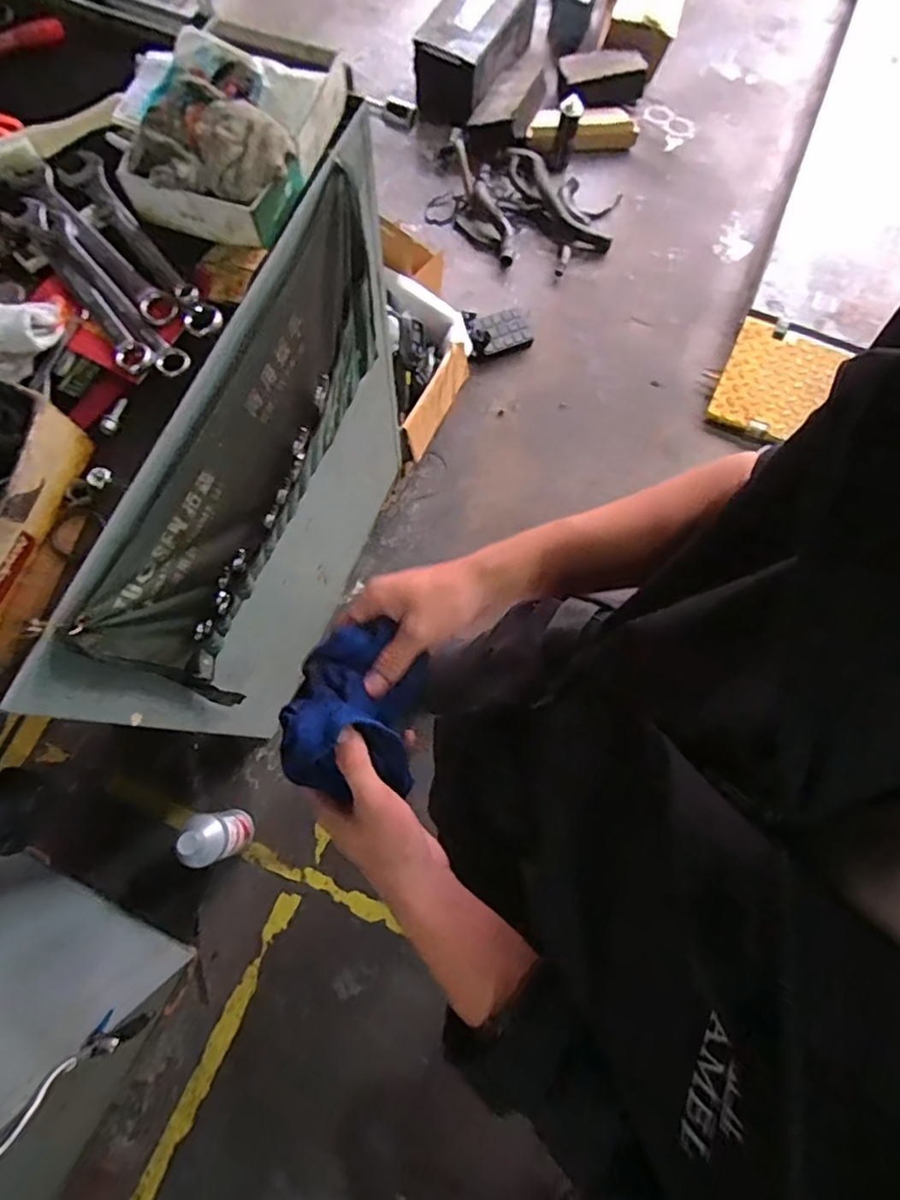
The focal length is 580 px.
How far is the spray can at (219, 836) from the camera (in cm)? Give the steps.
Edge pixels: (176, 839), (252, 839)
Physical span parallel to the image plane: about 15.5 cm
Span in pixels = 252 - 176 = 76 px
Distance = focal length * physical span / span in pixels = 580 * 15.5 / 76 = 118.3 cm
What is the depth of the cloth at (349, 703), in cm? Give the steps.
Edge pixels: (348, 624), (348, 809)
Physical span parallel to the image plane: about 13.3 cm
Span in pixels = 809 - 624 = 185 px
Distance = focal length * physical span / span in pixels = 580 * 13.3 / 185 = 41.7 cm
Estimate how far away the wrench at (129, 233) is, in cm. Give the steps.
Edge pixels: (69, 157), (219, 333)
Physical span parallel to the image plane: about 22.7 cm
Span in pixels = sqrt((219 - 69)^2 + (333 - 157)^2) = 231 px
Distance = focal length * physical span / span in pixels = 580 * 22.7 / 231 = 57.0 cm
